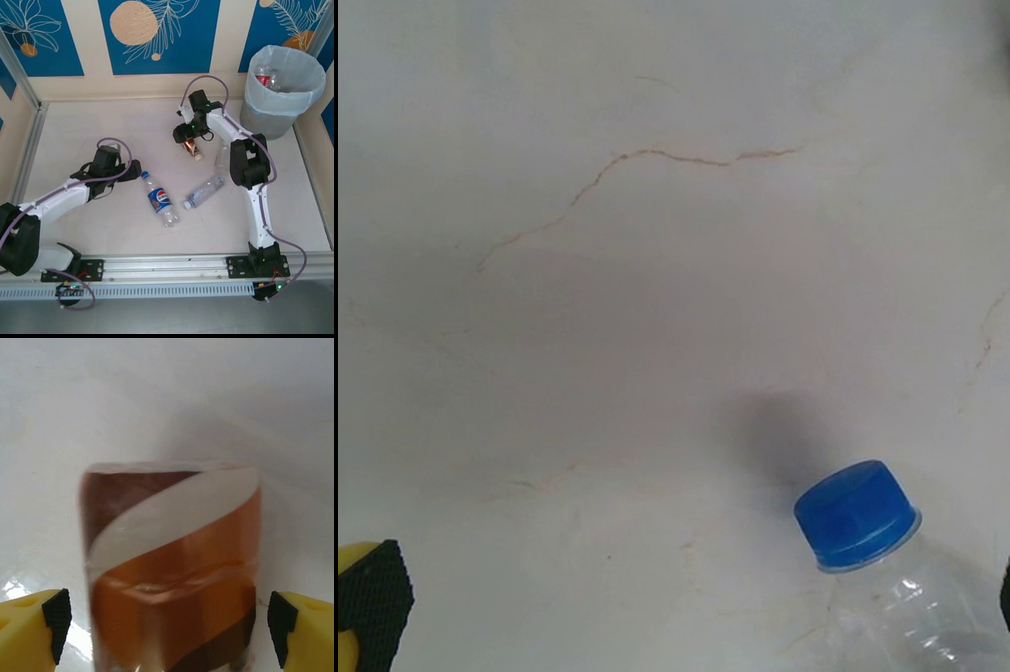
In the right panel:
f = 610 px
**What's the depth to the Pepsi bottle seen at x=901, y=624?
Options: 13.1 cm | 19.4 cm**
19.4 cm

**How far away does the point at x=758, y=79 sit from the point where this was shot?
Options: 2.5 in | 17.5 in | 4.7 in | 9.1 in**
9.1 in

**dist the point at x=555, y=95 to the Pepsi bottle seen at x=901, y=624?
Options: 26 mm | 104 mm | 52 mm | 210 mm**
210 mm

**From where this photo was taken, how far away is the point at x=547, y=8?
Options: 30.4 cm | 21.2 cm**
21.2 cm

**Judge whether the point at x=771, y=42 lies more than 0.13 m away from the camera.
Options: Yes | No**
Yes

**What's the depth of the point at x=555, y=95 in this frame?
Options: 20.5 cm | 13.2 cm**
20.5 cm

